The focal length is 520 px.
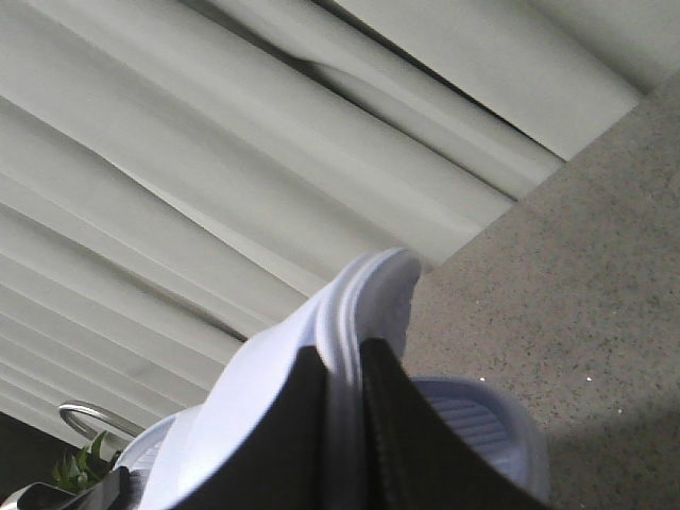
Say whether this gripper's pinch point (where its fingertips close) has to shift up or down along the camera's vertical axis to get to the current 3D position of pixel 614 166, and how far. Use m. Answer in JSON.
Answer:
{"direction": "up", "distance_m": 0.103}

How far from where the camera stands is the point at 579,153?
548mm

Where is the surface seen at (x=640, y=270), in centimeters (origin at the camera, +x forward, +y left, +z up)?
(37.9, -21.4, -1.9)

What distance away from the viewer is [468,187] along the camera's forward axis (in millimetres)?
625

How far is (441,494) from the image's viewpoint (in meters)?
0.06

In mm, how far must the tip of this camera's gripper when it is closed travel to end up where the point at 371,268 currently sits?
36

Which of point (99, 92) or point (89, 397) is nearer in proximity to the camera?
point (99, 92)

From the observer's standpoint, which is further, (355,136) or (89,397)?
(89,397)

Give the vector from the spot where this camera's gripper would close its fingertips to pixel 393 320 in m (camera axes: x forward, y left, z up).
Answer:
(0.018, -0.012, 0.012)

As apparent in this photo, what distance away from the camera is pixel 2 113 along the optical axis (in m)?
0.77

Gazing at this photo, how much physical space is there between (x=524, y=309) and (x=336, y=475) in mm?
441

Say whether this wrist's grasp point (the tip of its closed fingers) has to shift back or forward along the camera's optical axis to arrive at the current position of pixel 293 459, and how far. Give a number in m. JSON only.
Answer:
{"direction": "back", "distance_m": 0.045}

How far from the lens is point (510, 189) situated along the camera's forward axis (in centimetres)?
61.4

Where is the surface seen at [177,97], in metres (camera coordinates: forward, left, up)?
(0.694, 0.220, 0.195)

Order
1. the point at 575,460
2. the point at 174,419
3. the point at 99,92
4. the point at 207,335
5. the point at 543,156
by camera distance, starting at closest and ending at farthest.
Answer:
the point at 174,419, the point at 575,460, the point at 543,156, the point at 99,92, the point at 207,335

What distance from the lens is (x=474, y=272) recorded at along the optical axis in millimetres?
611

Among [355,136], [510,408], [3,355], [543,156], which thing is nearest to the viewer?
[510,408]

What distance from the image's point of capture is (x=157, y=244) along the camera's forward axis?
83.5 cm

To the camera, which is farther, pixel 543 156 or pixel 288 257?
pixel 288 257

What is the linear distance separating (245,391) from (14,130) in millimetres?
796

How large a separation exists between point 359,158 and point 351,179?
6.2cm

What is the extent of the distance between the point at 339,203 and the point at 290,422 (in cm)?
66.4

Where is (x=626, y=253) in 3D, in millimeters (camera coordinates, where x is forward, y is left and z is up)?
(402, -216, -7)

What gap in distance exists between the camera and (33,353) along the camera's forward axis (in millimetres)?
1161

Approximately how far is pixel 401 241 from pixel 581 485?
0.45m

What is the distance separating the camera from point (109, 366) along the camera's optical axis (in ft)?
3.60

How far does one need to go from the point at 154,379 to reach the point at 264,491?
1.15 metres
